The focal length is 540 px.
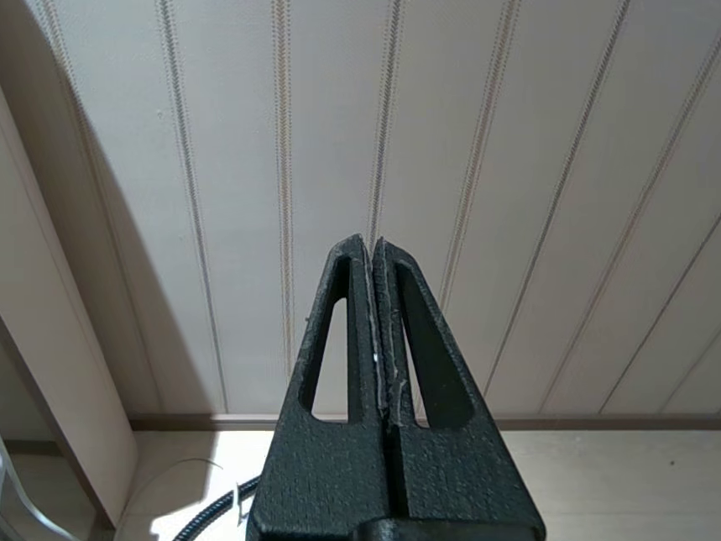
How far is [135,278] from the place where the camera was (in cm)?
79.5

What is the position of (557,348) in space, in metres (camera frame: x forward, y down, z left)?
(0.926, 0.130, -0.328)

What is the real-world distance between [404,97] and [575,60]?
0.619 feet

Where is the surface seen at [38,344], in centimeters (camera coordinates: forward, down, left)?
(63.5, 9.2, 39.7)

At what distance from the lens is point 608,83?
627mm

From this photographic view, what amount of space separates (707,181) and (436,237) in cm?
34.4

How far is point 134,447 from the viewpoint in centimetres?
99.8

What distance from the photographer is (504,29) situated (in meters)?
0.588

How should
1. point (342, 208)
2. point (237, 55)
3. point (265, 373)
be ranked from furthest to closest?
point (265, 373), point (342, 208), point (237, 55)

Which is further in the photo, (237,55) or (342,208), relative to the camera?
(342,208)

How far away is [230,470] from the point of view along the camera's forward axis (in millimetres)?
988

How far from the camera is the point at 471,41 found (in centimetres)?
59.5

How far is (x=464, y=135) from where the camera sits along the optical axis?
66.9 centimetres

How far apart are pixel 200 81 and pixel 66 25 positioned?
15.0 cm

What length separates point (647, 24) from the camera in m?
0.587

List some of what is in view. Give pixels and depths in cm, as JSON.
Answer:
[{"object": "cream panelled wall", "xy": [536, 141], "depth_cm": 67.5}, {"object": "beige cabinet post", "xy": [34, 308], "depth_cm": 62.8}]

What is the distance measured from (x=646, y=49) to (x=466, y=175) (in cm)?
23.2

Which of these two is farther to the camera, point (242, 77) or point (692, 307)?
point (692, 307)
